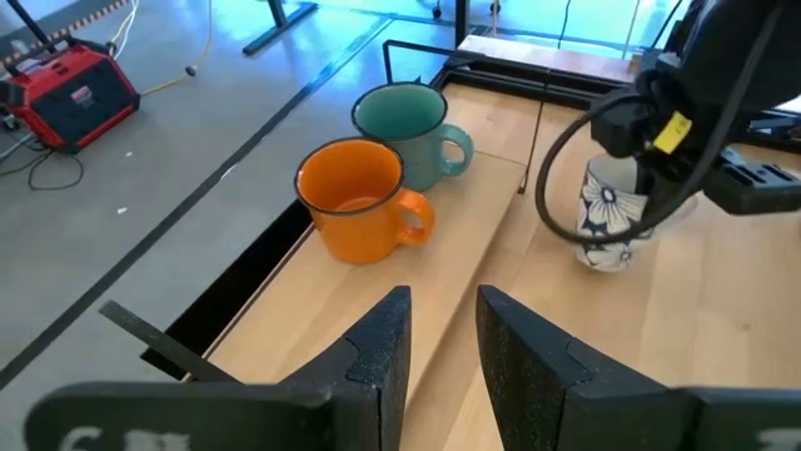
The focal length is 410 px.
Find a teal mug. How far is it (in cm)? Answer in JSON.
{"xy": [398, 113], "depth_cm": 50.0}
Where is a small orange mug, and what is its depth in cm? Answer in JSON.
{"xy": [348, 177], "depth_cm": 45.4}
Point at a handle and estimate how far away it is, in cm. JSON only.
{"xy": [413, 202], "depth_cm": 39.6}
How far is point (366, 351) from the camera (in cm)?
6.9
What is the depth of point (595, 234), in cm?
43.0
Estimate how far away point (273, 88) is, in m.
2.349
